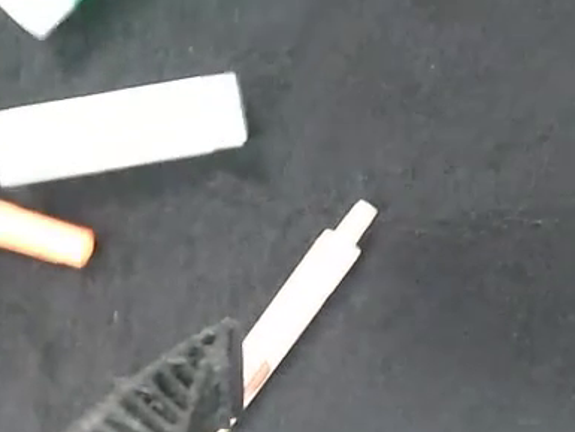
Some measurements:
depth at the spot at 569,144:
0.171 m
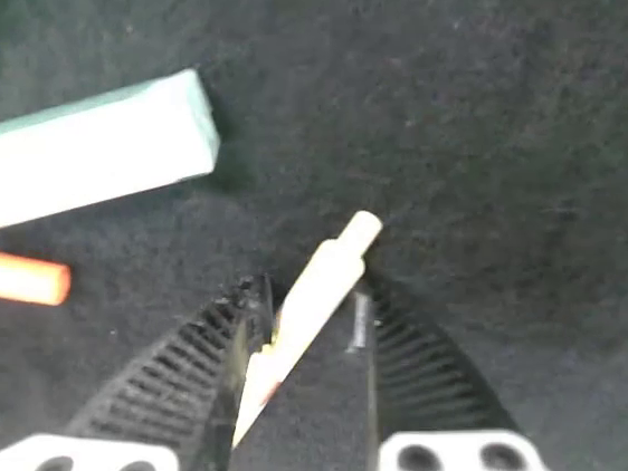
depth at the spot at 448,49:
0.094 m
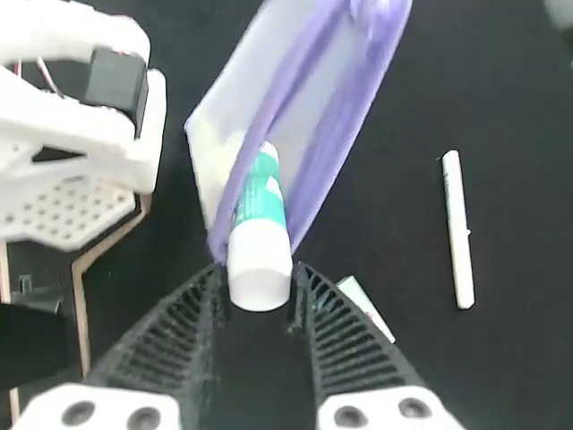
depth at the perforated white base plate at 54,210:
0.265 m
